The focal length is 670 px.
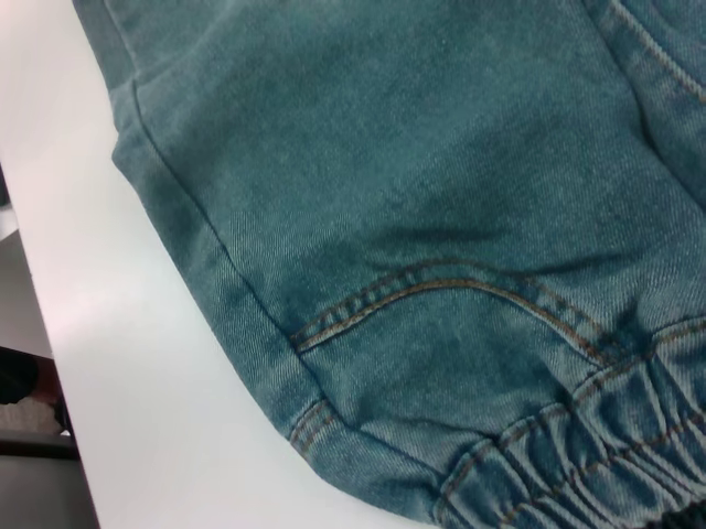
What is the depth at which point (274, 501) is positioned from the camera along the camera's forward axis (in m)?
0.245

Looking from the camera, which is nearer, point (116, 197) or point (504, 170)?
point (504, 170)

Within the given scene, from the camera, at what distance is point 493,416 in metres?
0.218

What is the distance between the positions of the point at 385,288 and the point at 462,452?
0.063 meters

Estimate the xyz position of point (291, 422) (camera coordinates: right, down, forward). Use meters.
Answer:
(-0.024, 0.056, 0.240)

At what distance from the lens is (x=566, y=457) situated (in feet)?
0.679

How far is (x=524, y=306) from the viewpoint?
0.732 feet

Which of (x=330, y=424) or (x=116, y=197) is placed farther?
(x=116, y=197)

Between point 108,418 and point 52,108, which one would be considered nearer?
point 108,418

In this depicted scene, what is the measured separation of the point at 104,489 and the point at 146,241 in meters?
0.106

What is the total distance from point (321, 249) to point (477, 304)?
0.204 ft

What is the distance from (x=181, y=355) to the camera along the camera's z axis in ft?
0.911

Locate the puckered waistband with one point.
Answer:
(574,464)

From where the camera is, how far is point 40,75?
0.359 meters

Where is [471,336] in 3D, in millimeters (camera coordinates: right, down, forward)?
(38, 24, 227)

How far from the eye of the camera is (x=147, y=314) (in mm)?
290

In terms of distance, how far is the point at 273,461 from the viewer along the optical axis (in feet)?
0.820

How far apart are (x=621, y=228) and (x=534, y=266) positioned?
1.18 inches
